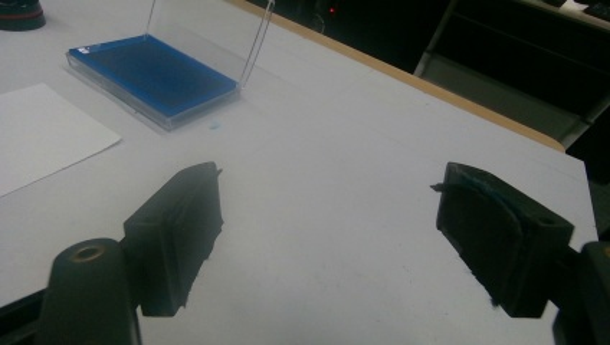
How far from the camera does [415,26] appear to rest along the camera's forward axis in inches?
59.73

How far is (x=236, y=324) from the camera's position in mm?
157

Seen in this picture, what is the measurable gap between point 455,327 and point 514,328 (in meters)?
0.04

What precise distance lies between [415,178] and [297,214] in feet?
0.40

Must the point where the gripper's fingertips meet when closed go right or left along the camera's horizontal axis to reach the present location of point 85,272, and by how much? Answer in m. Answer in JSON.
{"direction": "left", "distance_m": 0.048}

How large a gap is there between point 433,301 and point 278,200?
0.12 m

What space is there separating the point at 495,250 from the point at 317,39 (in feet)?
1.76

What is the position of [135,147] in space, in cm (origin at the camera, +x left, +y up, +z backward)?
(12.6, 1.9, -23.2)

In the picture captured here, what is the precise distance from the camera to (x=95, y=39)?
0.34 metres

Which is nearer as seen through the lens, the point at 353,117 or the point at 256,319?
the point at 256,319

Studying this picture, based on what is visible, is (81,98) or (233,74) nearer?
(81,98)

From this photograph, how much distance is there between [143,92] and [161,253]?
23.9 cm

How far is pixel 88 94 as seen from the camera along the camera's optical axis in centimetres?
26.6

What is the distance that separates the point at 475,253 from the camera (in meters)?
0.08

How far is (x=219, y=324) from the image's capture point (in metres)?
0.15

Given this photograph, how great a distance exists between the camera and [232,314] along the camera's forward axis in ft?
0.52

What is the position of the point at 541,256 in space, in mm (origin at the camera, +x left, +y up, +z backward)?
(-50, -18, -65)

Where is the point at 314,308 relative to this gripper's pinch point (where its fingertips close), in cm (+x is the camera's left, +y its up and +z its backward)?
(0.3, -6.8, -5.9)

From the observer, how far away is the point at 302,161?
262 mm

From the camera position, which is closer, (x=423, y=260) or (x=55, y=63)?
(x=423, y=260)

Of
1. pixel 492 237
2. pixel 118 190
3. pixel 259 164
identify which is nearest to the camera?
pixel 492 237

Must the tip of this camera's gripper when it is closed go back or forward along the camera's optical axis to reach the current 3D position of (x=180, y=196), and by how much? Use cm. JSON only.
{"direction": "back", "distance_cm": 3.9}

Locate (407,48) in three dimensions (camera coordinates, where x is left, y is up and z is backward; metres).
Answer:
(-0.524, 0.629, -1.579)

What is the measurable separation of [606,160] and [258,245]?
2103 mm

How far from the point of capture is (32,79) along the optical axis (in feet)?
0.87

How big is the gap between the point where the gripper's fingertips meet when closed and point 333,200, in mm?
125

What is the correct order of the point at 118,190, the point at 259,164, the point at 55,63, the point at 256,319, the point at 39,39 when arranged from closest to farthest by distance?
1. the point at 256,319
2. the point at 118,190
3. the point at 259,164
4. the point at 55,63
5. the point at 39,39
